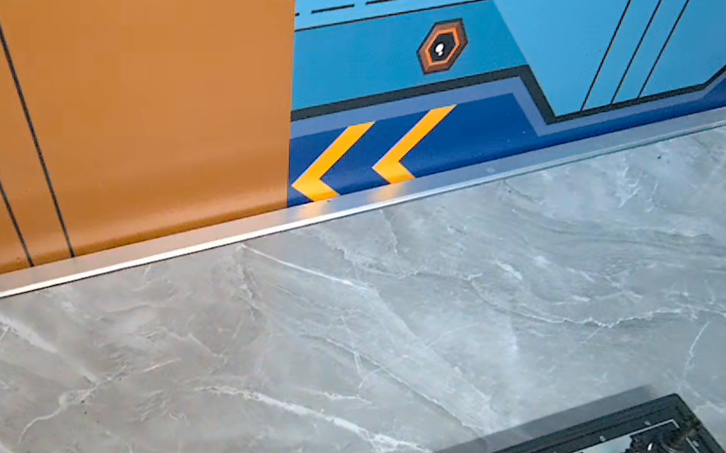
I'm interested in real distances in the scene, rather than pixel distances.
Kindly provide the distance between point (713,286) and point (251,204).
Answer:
My estimate is 39.8 centimeters.
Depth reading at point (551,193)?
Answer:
60.0 centimeters or so.
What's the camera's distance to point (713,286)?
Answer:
54.1 centimeters, roughly.
